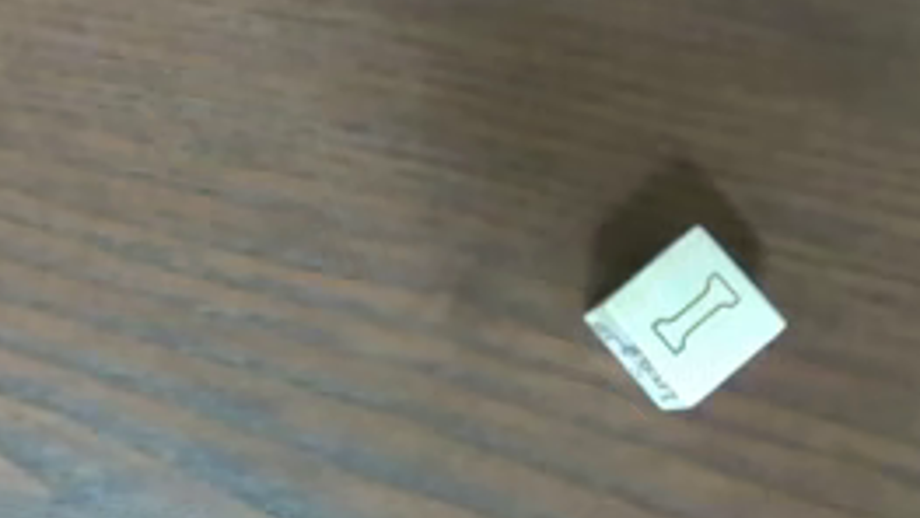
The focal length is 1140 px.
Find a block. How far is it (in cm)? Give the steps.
Pixel: (683, 323)
Endpoints: (643, 271), (729, 372)
Size in the image = sqrt((729 - 643)^2 + (372 - 271)^2) = 133 px
Physical size: about 2.9 cm
Depth = focal length * physical size / size in the image = 1140 * 2.9 / 133 = 24.9 cm
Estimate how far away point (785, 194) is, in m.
0.291
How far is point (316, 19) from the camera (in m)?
0.305
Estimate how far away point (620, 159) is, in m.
0.294
